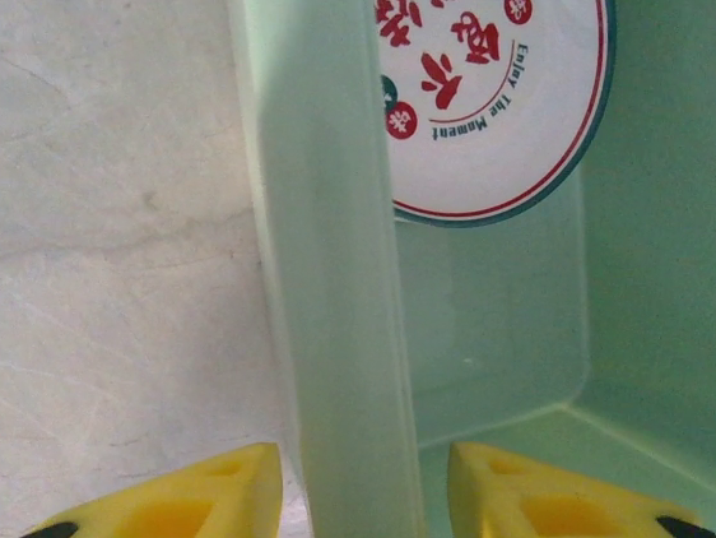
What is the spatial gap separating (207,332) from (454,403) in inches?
5.76

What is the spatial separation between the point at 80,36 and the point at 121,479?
195 millimetres

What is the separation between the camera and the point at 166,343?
23.0 cm

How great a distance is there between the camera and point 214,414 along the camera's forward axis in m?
0.240

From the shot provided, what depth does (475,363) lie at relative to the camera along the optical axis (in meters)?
0.292

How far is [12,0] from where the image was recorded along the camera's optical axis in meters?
0.200

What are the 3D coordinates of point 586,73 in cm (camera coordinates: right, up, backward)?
(11.1, 9.5, -24.2)

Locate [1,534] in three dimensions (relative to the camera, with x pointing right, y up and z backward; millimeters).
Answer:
(-153, -114, -211)

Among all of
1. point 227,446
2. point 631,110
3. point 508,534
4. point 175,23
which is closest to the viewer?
point 508,534

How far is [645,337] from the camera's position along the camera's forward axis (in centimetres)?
27.9

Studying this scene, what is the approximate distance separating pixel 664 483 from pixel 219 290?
23.5cm

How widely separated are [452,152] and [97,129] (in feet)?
0.514

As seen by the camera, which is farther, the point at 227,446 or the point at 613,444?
the point at 613,444

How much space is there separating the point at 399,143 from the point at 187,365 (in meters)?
0.142

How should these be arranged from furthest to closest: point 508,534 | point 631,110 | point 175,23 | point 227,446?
point 631,110 > point 227,446 > point 175,23 > point 508,534

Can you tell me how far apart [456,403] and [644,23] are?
22.7cm

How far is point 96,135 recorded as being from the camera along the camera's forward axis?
21.3cm

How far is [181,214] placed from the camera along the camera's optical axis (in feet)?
0.748

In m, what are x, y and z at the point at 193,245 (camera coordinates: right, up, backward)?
(-0.076, 0.011, -0.231)

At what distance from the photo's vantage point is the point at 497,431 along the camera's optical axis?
0.979 ft

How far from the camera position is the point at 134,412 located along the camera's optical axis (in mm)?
227

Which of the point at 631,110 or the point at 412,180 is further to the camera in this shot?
the point at 631,110
